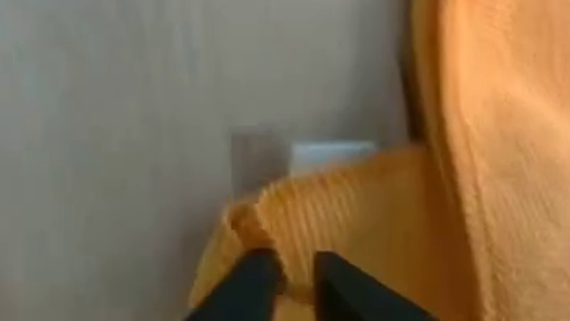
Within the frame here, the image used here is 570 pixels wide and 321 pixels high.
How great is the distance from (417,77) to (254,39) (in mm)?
40

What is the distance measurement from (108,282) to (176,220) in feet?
0.064

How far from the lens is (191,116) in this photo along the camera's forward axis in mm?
116

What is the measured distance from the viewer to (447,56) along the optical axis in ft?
0.378

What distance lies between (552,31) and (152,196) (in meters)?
0.101

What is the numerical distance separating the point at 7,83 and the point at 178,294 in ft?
0.187

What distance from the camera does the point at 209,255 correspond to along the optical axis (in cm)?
11.3

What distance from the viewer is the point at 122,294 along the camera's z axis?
0.363ft

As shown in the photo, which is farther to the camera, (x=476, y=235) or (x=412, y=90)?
(x=412, y=90)

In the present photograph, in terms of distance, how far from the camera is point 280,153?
0.121 metres

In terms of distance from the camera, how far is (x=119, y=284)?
0.363ft

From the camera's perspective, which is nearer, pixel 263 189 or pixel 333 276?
pixel 333 276

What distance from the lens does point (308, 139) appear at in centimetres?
12.3

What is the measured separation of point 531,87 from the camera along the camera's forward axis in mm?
124

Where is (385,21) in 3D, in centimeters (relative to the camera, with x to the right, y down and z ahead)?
(2.4, -3.3, 12.9)

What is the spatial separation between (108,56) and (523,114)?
8.9cm

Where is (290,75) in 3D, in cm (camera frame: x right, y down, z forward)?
(0.1, -1.9, 12.2)

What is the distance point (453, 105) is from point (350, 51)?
0.028m

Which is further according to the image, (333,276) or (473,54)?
(473,54)

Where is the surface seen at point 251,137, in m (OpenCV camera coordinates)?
(-0.008, -0.005, 0.119)

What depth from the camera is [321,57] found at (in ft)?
0.409
